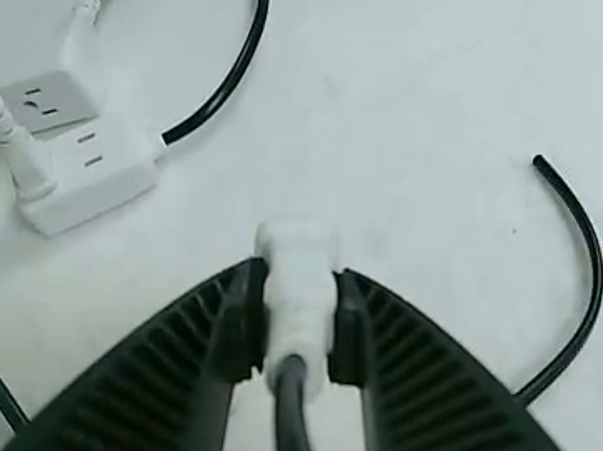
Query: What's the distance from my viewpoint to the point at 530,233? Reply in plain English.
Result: The range from the camera to the point at 530,233 is 0.244 meters.
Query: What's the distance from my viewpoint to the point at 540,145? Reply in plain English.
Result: The range from the camera to the point at 540,145 is 0.259 meters.
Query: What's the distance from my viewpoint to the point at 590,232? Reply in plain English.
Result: The range from the camera to the point at 590,232 is 0.236 meters.
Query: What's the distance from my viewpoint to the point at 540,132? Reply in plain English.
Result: The range from the camera to the point at 540,132 is 0.261 meters.
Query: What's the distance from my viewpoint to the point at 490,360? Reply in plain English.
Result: The range from the camera to the point at 490,360 is 0.228 meters.
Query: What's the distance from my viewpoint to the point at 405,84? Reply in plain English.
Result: The range from the camera to the point at 405,84 is 0.284 meters.
